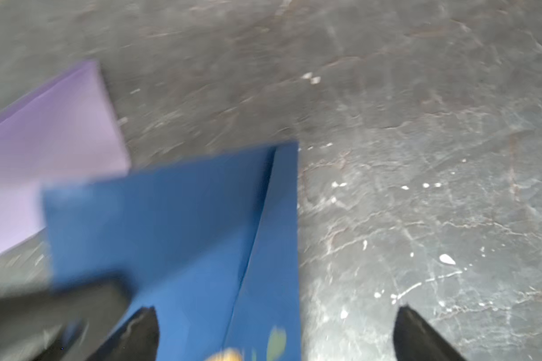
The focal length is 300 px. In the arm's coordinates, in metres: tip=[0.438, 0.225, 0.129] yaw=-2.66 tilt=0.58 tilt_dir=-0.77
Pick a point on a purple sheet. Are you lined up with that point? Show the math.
Purple sheet: at (53, 140)
Where the gripper would land: (316, 241)
Error right in the picture ≈ -0.239 m
Error up in the picture ≈ 0.074 m
Picture right, in the arm's axes = (cos(yaw), sin(yaw)) = (cos(-2.66), sin(-2.66)) = (-0.886, -0.463)
Picture up, in the arm's axes = (-sin(yaw), cos(yaw)) = (0.463, -0.886)
Move = error right * picture right + error up * picture up = -0.239 * (-0.886, -0.463) + 0.074 * (0.463, -0.886) = (0.246, 0.045) m
Goal = tip + move = (0.438, 0.225) + (0.246, 0.045) = (0.684, 0.270) m
Length of the move = sqrt(0.246^2 + 0.045^2) = 0.250 m
Lined up (within 0.02 m)? 0.250 >= 0.02, so no
